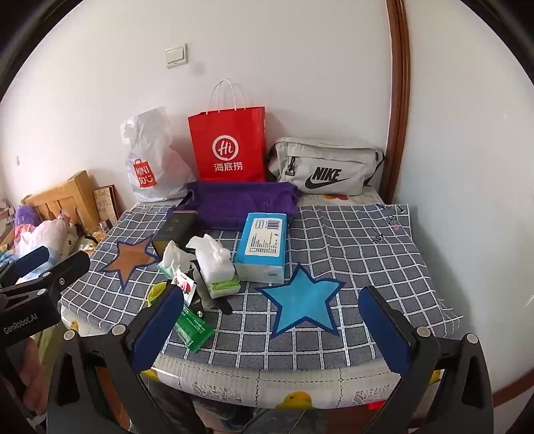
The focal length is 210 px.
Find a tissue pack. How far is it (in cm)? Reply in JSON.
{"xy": [260, 255], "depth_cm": 37.4}
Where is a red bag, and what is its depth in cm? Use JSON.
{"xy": [229, 139], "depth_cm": 58.8}
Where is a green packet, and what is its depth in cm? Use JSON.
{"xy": [193, 330], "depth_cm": 29.2}
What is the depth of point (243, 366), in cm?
25.7
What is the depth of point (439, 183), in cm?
45.4
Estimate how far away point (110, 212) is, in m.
0.84
